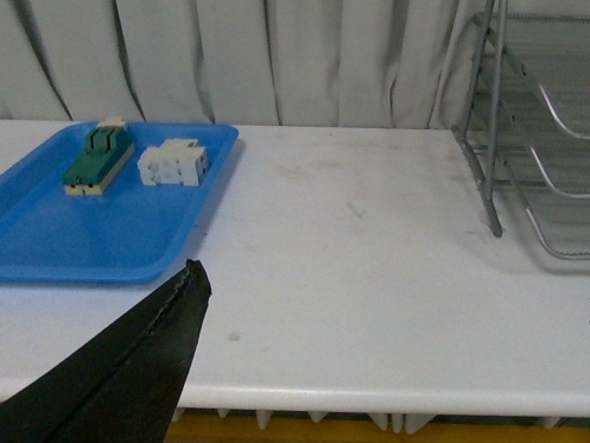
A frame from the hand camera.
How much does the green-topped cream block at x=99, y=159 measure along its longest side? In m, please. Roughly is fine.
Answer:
0.11 m
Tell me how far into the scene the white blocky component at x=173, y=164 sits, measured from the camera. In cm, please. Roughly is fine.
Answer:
59 cm
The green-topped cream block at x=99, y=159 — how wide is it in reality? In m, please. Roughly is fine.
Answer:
0.06 m
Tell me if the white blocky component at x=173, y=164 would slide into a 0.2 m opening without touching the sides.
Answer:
Yes
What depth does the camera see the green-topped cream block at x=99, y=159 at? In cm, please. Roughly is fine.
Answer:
60 cm
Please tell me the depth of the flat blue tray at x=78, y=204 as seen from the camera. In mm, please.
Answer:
573 mm
